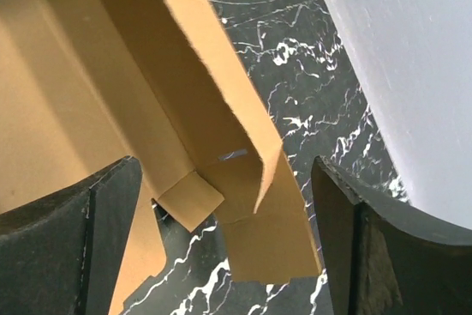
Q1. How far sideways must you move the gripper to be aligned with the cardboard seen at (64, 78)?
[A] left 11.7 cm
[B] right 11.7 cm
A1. A

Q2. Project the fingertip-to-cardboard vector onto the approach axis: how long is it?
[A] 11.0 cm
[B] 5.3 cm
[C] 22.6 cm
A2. A

